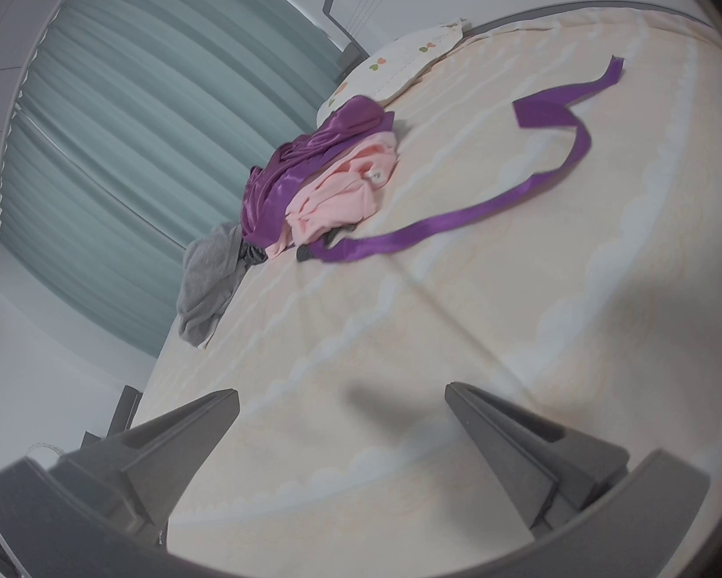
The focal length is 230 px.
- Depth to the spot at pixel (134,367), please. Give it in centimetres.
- 168.6 centimetres
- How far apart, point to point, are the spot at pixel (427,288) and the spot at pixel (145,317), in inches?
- 101.5 inches
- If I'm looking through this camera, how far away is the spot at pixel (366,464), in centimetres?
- 8.8 centimetres
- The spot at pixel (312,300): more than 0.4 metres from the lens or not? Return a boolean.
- false
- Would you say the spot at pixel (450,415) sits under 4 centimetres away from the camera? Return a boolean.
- false
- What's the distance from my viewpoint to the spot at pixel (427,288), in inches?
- 4.8 inches
